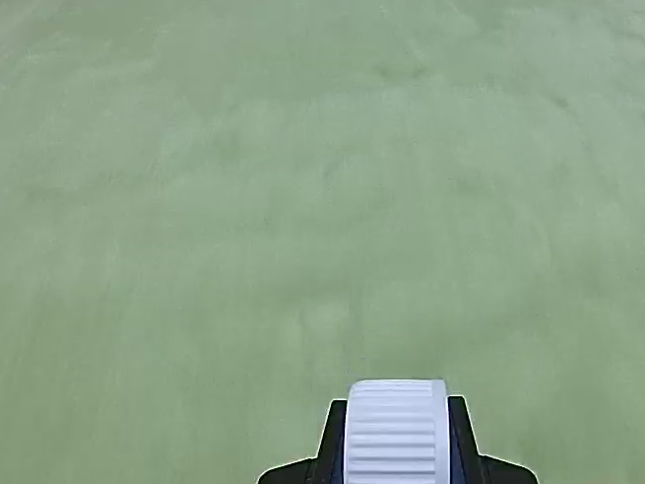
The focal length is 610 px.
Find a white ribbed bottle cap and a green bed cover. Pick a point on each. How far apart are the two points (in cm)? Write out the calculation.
White ribbed bottle cap: at (398, 424), depth ~ 9.9 cm
Green bed cover: at (42, 233), depth ~ 26.3 cm
Offset in the image plane ~ 18.1 cm
Depth offset = 26.3 - 9.9 = 16.4 cm
Total distance = sqrt(offset in the image plane**2 + depth offset**2) = sqrt(18.1**2 + 16.4**2) = 24.4 cm
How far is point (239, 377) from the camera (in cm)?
20.8
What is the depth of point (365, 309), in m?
0.229
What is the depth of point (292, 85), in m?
0.349
